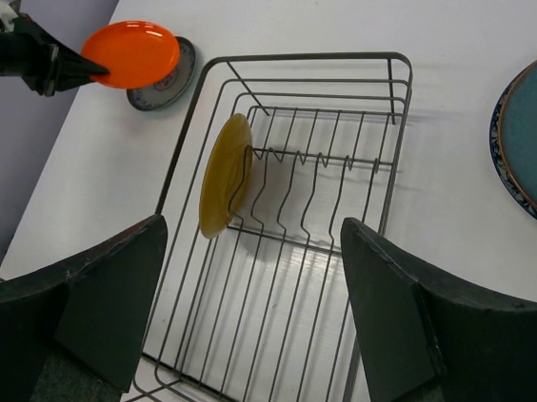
which closer to fingertip, the dark teal plate at x=527, y=116 or the yellow-amber plate at x=229, y=165
a. the yellow-amber plate
b. the dark teal plate
Answer:
a. the yellow-amber plate
